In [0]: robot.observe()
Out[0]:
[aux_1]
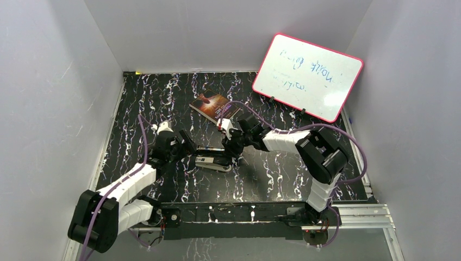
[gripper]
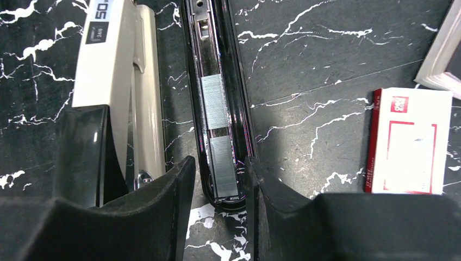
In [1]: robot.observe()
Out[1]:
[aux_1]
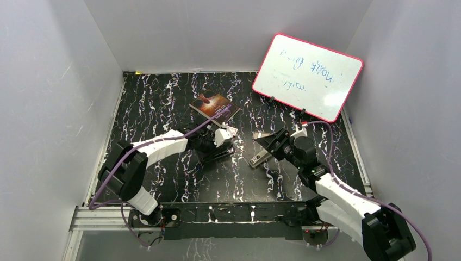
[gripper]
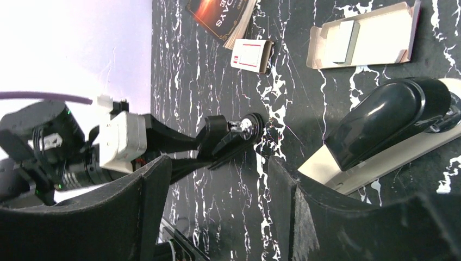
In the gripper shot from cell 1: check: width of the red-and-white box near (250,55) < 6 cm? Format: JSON {"value": true}
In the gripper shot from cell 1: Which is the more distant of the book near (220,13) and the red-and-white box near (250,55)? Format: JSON {"value": "book"}
